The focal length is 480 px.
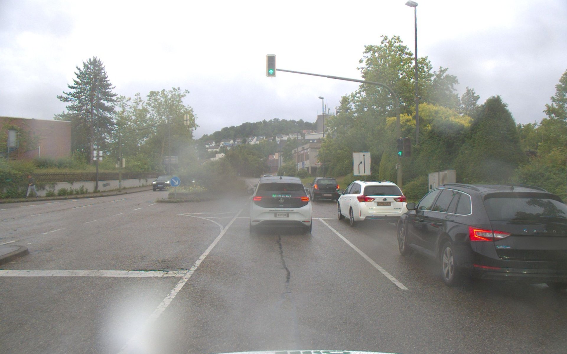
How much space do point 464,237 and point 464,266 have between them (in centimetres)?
55

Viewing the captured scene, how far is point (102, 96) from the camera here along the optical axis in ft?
239

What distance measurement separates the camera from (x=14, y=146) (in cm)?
6732

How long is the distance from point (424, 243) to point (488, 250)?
7.96 feet

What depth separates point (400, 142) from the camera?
2697 cm

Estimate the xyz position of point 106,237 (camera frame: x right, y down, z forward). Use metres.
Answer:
(-4.68, 1.57, 12.29)

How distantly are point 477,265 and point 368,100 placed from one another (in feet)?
146

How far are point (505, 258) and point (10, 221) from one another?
17.7 m

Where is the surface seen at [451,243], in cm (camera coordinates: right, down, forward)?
(246, 100, 719)

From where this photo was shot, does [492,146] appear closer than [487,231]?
No

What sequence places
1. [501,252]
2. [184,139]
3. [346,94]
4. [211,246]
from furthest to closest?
[184,139]
[346,94]
[211,246]
[501,252]

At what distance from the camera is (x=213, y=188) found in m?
30.8

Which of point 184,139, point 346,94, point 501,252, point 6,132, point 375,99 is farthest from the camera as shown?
point 184,139

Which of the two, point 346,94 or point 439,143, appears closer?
point 439,143

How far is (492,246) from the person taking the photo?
607 centimetres

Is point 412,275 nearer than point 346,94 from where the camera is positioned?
Yes

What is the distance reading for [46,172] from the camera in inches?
1488

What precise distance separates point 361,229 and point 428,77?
39972mm

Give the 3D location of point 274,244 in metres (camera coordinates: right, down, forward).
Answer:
(-0.31, 1.55, 10.92)

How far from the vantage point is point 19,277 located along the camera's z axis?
7.44m

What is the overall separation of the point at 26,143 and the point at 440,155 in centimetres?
6392

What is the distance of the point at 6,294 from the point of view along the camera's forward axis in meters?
6.34

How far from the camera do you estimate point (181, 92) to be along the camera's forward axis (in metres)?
79.8
